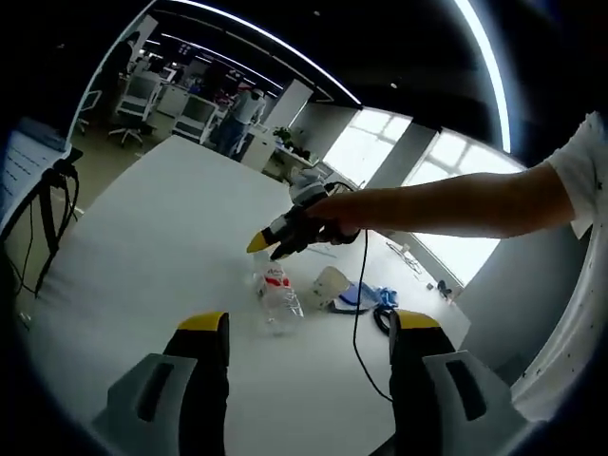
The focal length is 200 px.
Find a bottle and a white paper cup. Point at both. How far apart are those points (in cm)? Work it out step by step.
Bottle: at (283, 313), depth: about 29.9 cm
White paper cup: at (332, 282), depth: about 39.0 cm
Difference across the image: about 9.3 cm
Depth difference = 39.0 - 29.9 = 9.1 cm
Straight-line distance = sqrt(difference across the image^2 + depth difference^2) = sqrt(9.3^2 + 9.1^2) = 13.0 cm
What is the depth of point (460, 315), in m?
1.21
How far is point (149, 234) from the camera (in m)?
0.27
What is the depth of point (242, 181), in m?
0.77
